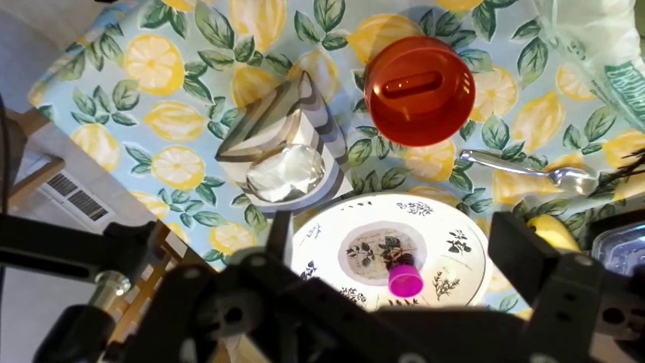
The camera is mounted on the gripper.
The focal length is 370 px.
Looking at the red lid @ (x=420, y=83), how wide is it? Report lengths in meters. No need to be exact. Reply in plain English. Width-wise, the red lid @ (x=420, y=83) comes in at 0.12 meters.
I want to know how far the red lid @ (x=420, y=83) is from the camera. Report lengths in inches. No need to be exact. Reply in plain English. The distance between the lens and the red lid @ (x=420, y=83) is 18 inches.
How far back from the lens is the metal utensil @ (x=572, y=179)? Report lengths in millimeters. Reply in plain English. The metal utensil @ (x=572, y=179) has a depth from the camera of 539 millimeters.
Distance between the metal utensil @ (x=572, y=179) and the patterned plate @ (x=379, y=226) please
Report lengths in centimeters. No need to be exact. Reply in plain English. The metal utensil @ (x=572, y=179) and the patterned plate @ (x=379, y=226) sit about 29 centimeters from each other.
